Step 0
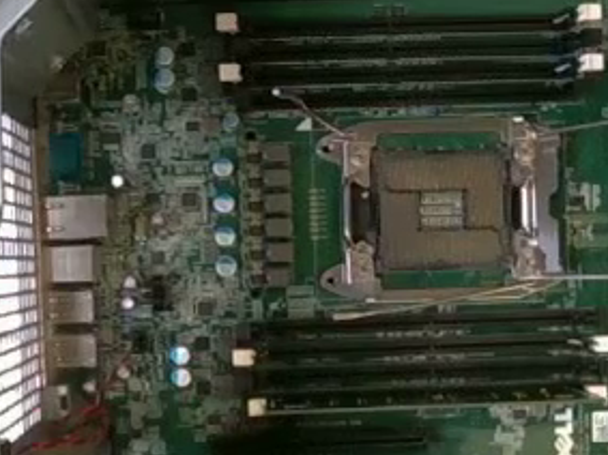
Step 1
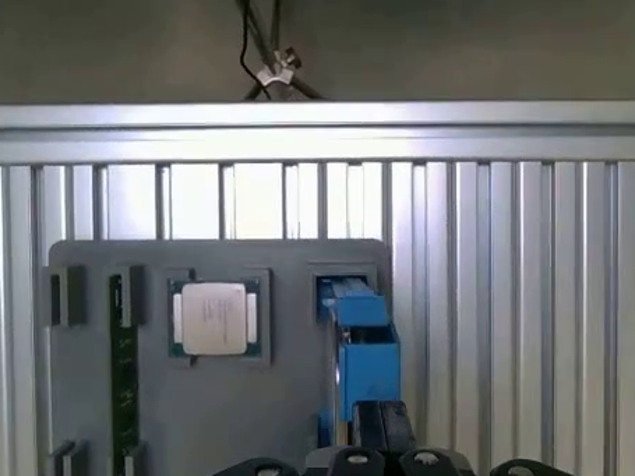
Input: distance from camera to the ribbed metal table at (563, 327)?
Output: 332 mm.
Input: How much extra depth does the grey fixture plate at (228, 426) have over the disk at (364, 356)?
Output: 156 mm.
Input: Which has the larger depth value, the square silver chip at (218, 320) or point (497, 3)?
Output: Point (497, 3).
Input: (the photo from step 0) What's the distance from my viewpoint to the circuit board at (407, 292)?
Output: 361 mm.
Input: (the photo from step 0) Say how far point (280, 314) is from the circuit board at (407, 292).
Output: 54 mm.
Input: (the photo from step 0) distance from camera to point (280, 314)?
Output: 358 mm.
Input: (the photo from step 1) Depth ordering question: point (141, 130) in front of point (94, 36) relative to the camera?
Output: Yes.
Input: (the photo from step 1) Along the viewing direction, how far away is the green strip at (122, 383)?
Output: 317 mm.
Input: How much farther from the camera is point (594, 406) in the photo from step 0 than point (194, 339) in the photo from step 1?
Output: 50 mm.
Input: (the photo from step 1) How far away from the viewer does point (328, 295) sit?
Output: 315 mm.
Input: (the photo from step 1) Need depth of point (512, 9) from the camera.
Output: 1152 mm.
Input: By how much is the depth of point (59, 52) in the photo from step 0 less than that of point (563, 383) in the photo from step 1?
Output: 49 mm.
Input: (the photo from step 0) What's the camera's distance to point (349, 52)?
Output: 364 mm.
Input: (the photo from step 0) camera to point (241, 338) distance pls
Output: 343 mm.
